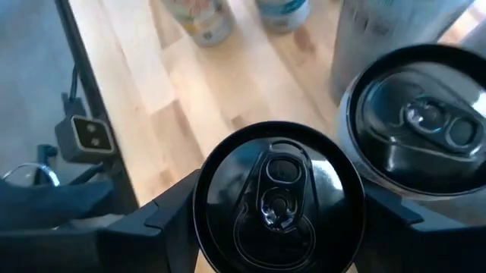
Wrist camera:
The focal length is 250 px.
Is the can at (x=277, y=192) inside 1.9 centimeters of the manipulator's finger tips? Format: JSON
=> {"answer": false}
